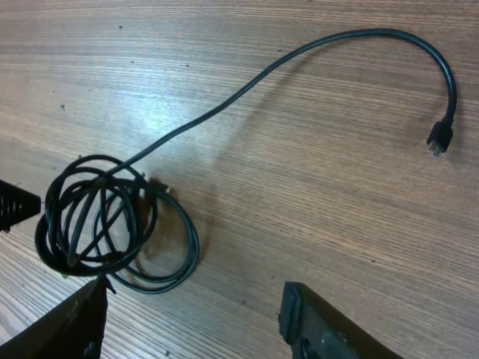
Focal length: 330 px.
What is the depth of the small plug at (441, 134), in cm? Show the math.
True size ≈ 2.6 cm
Edge pixels: (432, 153), (447, 123)
Apparent size = √((447 - 432)² + (153 - 123)²) = 34 px
Distance from the camera = focal length × true size / apparent size = 330 × 2.6 / 34 = 25.2 cm
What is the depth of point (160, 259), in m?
0.357
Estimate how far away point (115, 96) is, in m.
0.405
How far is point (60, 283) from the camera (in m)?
0.413
